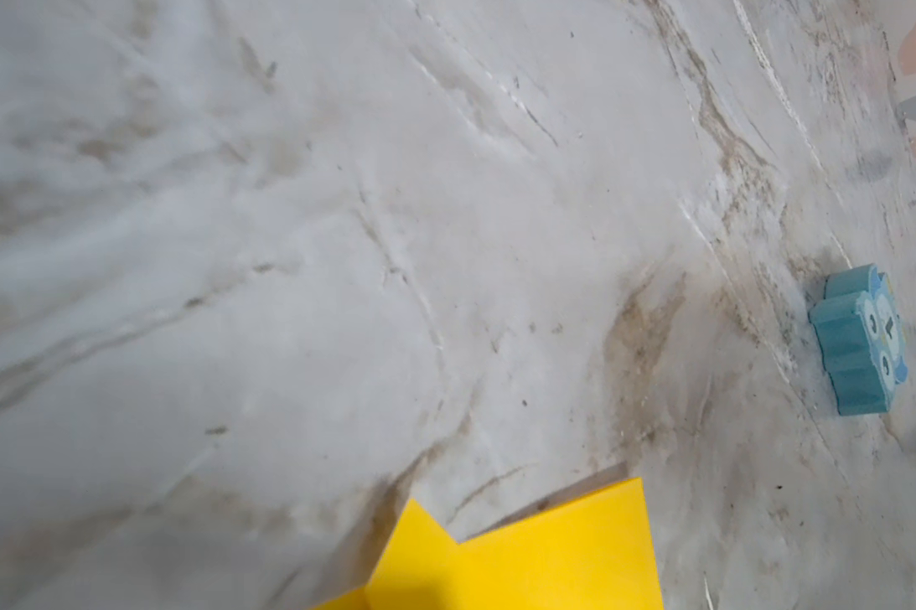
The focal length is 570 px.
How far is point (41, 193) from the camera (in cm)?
7.2
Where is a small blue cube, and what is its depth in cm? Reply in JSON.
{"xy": [855, 319], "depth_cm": 24.0}
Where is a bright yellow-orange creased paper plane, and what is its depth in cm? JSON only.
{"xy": [553, 581], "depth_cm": 11.7}
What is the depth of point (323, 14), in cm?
10.6
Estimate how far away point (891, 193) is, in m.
0.404
